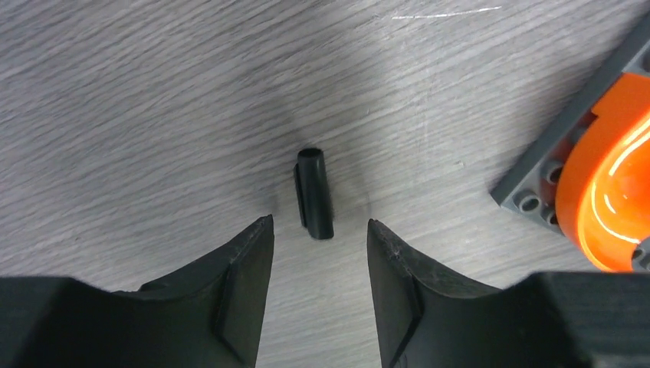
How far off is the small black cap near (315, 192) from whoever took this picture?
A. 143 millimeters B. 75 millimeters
A
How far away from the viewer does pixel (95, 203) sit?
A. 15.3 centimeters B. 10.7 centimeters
A
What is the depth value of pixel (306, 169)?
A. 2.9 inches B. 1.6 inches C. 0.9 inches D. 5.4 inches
D
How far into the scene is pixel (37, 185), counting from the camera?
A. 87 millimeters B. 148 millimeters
B
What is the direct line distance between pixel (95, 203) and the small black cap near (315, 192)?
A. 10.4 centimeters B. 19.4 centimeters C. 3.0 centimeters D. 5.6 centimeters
A
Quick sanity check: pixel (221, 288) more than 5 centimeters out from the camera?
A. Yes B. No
A
